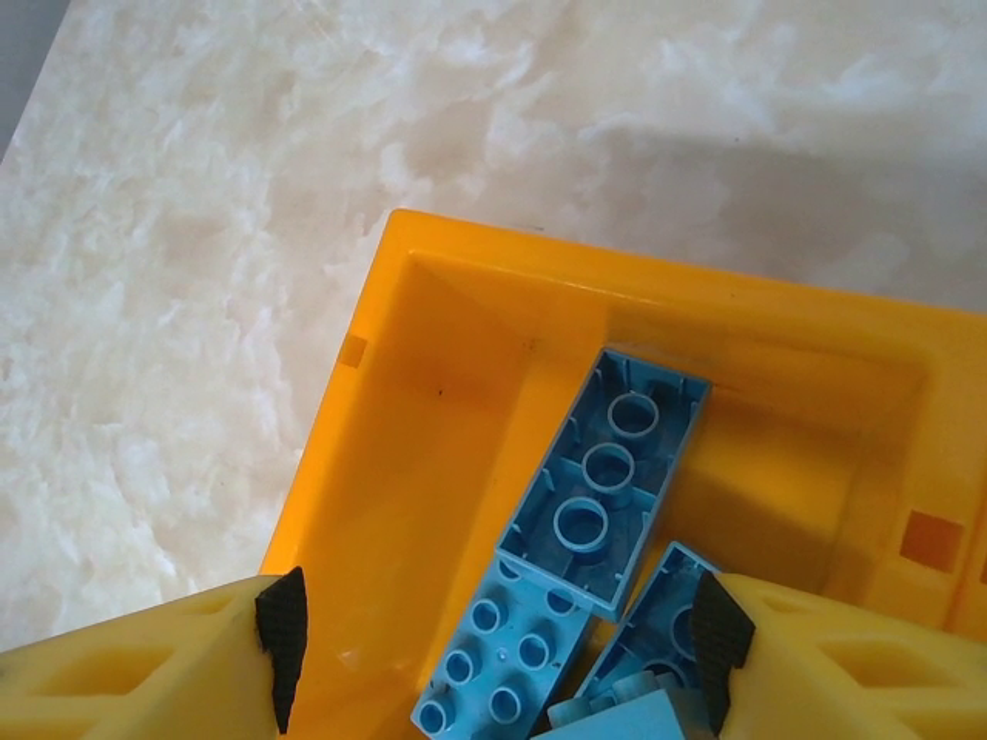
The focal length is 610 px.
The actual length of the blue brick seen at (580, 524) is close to 6cm.
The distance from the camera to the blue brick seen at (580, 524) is 15cm.
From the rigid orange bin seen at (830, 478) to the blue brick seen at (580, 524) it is 7cm.
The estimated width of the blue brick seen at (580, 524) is 3cm.
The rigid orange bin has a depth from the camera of 16cm.
